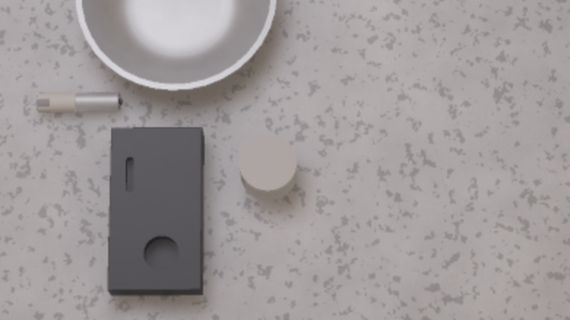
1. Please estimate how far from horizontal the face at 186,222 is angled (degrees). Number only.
0
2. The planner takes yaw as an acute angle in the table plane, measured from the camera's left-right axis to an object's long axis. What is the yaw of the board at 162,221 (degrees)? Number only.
90
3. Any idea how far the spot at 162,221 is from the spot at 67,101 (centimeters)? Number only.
9
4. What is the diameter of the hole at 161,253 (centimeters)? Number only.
2
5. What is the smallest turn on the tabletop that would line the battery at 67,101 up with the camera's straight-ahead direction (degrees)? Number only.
90
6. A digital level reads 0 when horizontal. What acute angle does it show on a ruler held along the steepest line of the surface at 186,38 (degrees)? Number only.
0
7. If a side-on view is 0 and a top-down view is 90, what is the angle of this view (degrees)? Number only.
76
